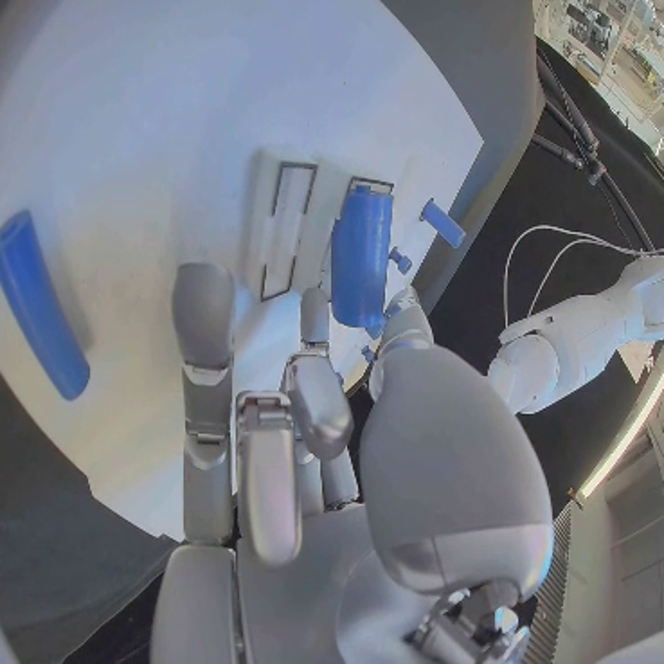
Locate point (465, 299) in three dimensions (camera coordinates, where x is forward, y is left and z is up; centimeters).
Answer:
(68.8, -41.5, 8.9)

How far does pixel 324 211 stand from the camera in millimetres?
110

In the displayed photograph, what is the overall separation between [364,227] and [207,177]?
0.233ft

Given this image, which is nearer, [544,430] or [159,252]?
[159,252]

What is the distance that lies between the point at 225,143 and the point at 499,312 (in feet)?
2.52

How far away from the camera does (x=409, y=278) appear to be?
1.027 feet

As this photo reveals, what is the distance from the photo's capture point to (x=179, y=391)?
120 mm

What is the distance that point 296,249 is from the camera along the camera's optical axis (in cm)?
11.4

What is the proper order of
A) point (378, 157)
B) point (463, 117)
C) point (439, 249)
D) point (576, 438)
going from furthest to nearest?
point (576, 438) > point (439, 249) > point (463, 117) > point (378, 157)

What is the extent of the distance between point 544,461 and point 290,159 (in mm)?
1206

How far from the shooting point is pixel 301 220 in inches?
4.15

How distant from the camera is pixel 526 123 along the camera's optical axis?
1.003 ft

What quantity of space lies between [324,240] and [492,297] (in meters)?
0.70

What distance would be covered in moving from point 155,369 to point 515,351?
0.35 meters

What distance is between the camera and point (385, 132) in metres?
0.12

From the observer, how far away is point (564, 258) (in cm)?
45.9

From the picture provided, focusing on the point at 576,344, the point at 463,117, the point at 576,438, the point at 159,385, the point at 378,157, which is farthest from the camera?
the point at 576,438

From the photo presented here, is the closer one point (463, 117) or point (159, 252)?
point (159, 252)

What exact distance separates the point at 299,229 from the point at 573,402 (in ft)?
3.67

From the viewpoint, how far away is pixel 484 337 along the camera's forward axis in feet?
2.22

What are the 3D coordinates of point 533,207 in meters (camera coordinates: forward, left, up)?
(0.481, -0.527, 0.288)

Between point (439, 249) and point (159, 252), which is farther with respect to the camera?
point (439, 249)

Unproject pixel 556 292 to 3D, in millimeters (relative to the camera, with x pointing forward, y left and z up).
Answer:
(487, -616, 108)
